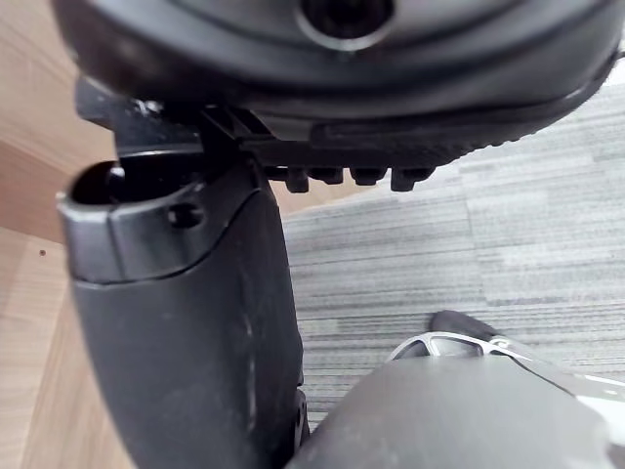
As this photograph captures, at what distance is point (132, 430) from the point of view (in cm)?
6.1

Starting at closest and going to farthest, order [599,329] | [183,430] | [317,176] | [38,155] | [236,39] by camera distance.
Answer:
1. [236,39]
2. [183,430]
3. [317,176]
4. [38,155]
5. [599,329]

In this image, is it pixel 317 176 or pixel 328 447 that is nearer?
pixel 328 447

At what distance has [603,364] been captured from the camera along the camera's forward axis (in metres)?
0.45

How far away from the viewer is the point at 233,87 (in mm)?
46

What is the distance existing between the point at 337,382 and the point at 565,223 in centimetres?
50.7

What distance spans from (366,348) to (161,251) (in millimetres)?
567

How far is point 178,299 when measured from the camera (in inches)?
2.06

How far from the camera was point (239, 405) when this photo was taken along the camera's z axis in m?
0.06

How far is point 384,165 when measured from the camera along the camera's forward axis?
0.264 ft

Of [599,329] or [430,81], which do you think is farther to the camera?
[599,329]

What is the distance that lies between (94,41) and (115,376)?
5.7 centimetres

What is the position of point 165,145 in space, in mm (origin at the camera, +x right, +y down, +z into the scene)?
(-28, -17, 54)

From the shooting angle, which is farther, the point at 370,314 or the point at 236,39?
the point at 370,314

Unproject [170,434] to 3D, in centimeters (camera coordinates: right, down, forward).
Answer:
(-3.2, 4.1, 6.2)

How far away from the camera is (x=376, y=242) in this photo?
2.030 feet

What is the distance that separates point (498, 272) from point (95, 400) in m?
0.84

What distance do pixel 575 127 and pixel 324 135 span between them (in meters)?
0.74

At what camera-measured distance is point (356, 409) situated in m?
0.08

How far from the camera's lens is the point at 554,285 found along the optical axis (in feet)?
1.64

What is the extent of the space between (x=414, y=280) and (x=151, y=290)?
56.9 centimetres

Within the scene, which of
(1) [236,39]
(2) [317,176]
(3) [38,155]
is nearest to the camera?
(1) [236,39]

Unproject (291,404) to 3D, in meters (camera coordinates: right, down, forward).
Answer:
(-0.008, 0.045, 0.081)
